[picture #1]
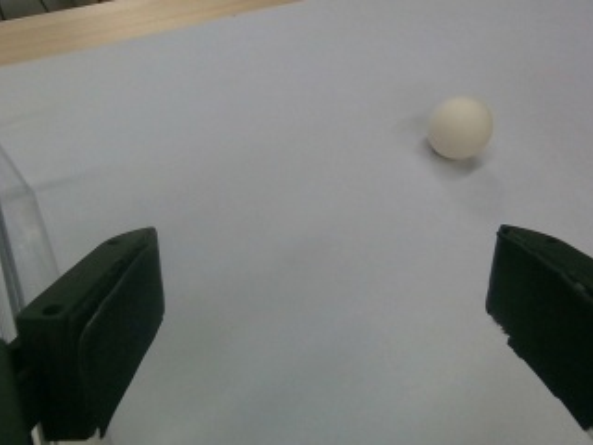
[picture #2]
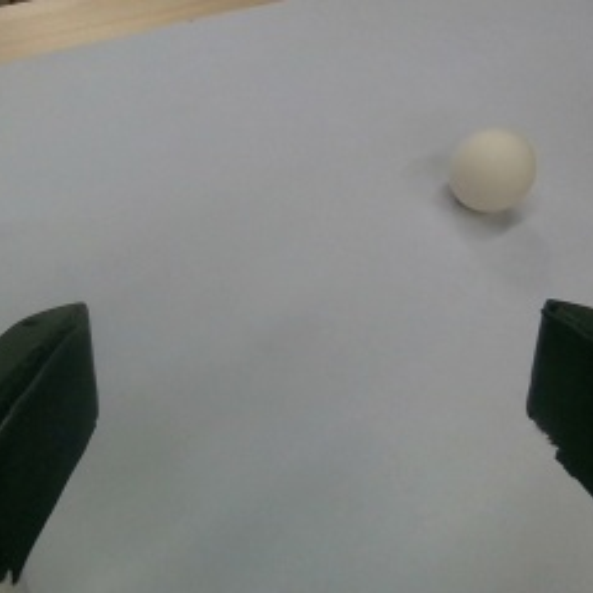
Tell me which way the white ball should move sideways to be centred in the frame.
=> left
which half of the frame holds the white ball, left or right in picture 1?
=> right
